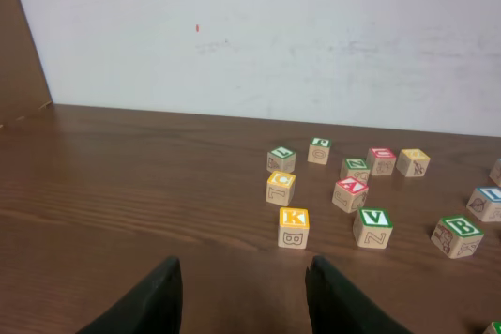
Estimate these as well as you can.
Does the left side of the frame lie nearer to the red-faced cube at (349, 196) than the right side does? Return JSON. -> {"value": "no"}
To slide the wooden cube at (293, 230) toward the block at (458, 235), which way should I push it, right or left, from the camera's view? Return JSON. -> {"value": "right"}
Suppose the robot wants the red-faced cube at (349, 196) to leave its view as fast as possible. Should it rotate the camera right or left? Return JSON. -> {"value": "left"}
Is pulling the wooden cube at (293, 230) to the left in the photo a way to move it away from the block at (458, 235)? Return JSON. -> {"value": "yes"}
